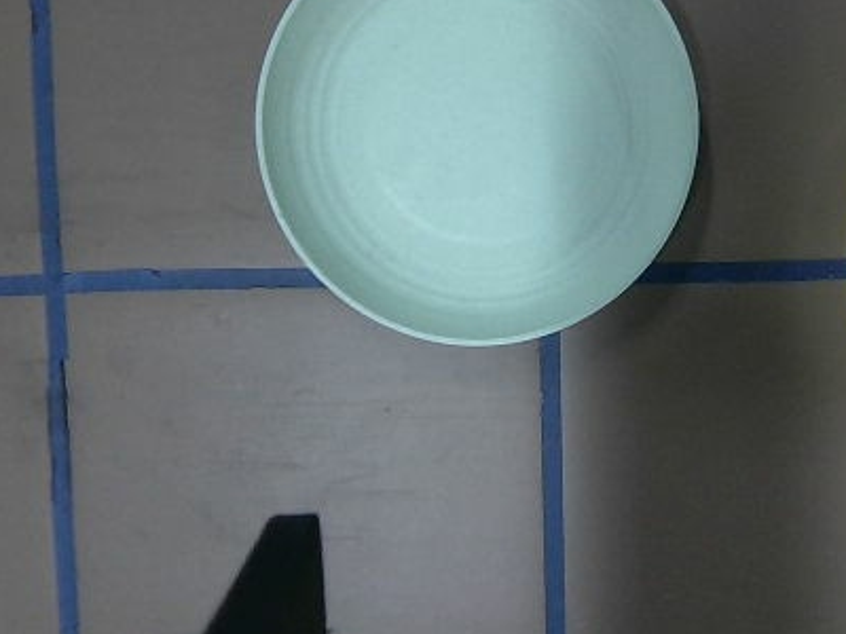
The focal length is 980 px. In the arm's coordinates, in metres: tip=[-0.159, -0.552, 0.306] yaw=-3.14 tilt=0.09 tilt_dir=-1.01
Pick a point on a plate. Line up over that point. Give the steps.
Plate: at (479, 94)
Spot straight below the gripper: (595, 286)
Gap right in the image ≈ -0.054 m
Gap up in the image ≈ 0.090 m
Image right, in the arm's axes = (cos(yaw), sin(yaw)) = (cos(-3.14), sin(-3.14)) = (-1.000, -0.002)
Image up, in the arm's axes = (-sin(yaw), cos(yaw)) = (0.002, -1.000)
Move = gap right * image right + gap up * image up = -0.054 * (-1.000, -0.002) + 0.090 * (0.002, -1.000) = (0.054, -0.090) m
New position = tip + move = (-0.159, -0.552) + (0.054, -0.090) = (-0.105, -0.642) m
Distance to move = sqrt(0.054^2 + (-0.090)^2) = 0.105 m
Lined up already (within 0.02 m)? 0.105 >= 0.02, so no
